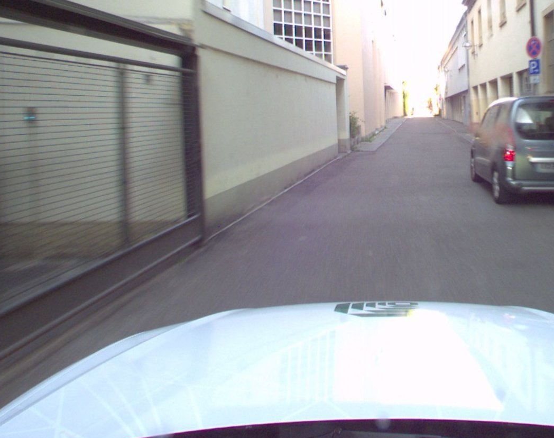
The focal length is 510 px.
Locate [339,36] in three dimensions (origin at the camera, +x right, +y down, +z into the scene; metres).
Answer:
(2.97, -8.55, 23.33)

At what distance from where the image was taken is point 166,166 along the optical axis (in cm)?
654

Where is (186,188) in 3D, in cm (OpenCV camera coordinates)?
(-101, -39, 639)

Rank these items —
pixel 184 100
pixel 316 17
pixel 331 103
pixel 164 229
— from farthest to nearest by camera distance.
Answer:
pixel 316 17 → pixel 331 103 → pixel 184 100 → pixel 164 229

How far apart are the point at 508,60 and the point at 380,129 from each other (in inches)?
623

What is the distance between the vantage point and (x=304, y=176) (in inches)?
465

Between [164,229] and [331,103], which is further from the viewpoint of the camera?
[331,103]

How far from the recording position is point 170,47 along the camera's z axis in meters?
5.47

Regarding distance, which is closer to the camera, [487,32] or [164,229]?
[164,229]

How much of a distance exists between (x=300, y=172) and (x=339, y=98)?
25.3 ft

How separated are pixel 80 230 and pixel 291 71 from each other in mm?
5556

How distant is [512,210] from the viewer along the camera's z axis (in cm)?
734

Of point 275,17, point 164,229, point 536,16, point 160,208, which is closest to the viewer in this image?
point 164,229

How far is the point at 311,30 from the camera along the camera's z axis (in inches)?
971

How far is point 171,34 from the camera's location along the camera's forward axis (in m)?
6.20

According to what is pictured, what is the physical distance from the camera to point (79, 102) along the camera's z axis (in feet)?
22.0

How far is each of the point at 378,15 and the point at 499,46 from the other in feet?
60.3

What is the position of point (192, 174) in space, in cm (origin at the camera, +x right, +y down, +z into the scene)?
(-95, -55, 637)

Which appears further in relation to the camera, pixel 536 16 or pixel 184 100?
pixel 536 16

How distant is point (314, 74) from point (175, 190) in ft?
24.2

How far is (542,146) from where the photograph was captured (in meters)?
7.35

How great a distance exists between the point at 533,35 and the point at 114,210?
11.4 meters

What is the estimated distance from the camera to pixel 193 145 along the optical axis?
6.26 metres
